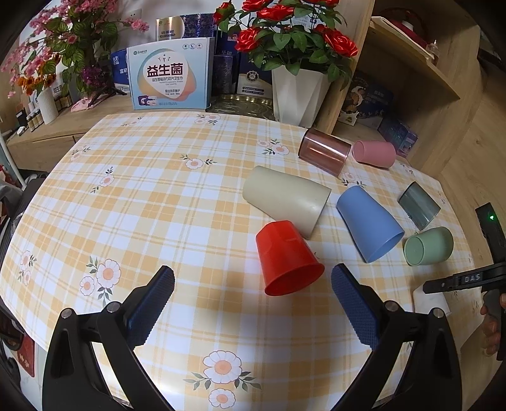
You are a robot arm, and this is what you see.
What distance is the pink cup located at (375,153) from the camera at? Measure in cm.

38.8 cm

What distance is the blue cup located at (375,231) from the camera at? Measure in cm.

21.5 cm

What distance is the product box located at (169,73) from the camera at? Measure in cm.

43.6 cm

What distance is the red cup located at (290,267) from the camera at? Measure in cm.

16.8 cm

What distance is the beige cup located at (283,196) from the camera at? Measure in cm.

23.2 cm

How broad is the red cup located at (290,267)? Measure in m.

0.053 m

